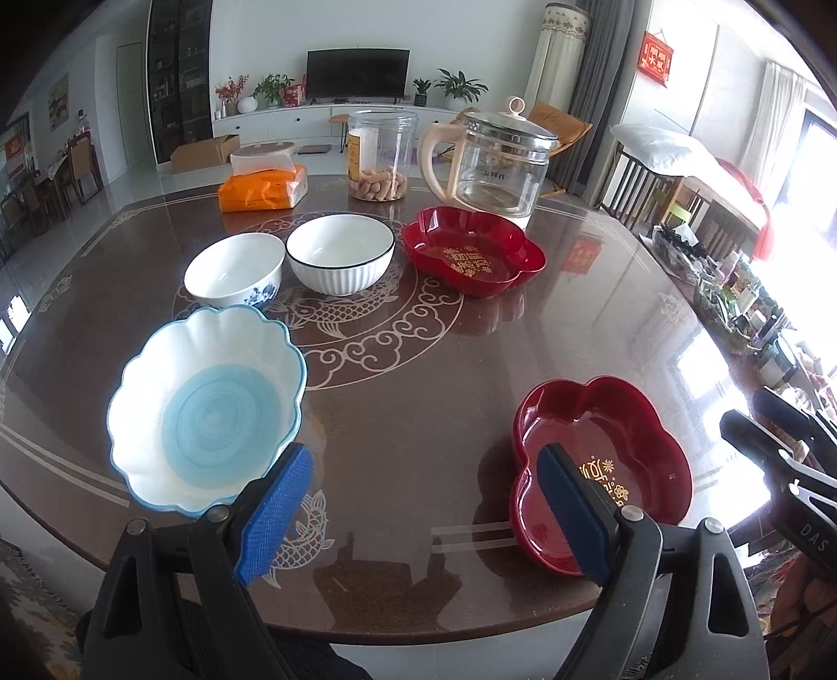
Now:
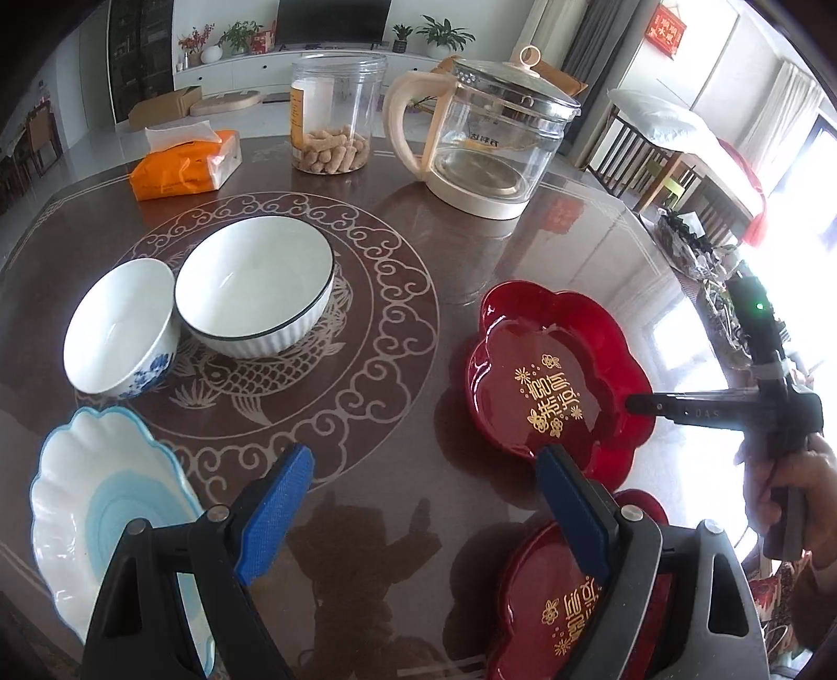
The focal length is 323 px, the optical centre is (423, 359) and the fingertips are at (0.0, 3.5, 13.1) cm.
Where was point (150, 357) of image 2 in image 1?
[266, 281]
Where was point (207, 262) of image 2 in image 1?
[306, 236]
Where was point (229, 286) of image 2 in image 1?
[325, 245]
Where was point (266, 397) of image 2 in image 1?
[343, 323]
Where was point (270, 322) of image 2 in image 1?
[355, 261]
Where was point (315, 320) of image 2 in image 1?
[379, 277]
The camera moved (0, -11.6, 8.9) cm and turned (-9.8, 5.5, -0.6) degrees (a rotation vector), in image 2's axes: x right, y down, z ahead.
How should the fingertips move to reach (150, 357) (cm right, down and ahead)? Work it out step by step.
In image 1: (266, 281)
Lens distortion: too large to triangulate
Depth by eye ≈ 14.7 cm
Right of the camera ≈ -16.9 cm
Down from the camera ≈ -0.1 cm
Offset = (right, down, depth) − fingertips = (-16.9, -0.1, 14.7) − (0.0, 3.5, 13.1) = (-16.9, -3.6, 1.6) cm
Between the fingers? no
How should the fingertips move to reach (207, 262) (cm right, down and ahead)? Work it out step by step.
In image 1: (306, 236)
Lens distortion: significant, but it mostly cancels in the depth
Without the rotation = (306, 236) rotated by (9.8, -5.5, 0.6) degrees = (259, 159)
Disparity in y = 159 − 262 = -103 px
Pixels from centre = 159 − 359 = -200 px
Depth = (focal length × move down − pixels from centre × move ahead) ÷ disparity = (323 × (-11.6) − (-200) × 8.9) ÷ (-103) = (-3746.8 − (-1780)) ÷ (-103) = -1966.8 ÷ (-103) = 19.1 cm
Right of the camera ≈ -15.9 cm
Down from the camera ≈ -7.2 cm
Offset = (right, down, depth) − fingertips = (-15.9, -7.2, 19.1) − (0.0, 3.5, 13.1) = (-15.9, -10.7, 6.0) cm
Between the fingers? no
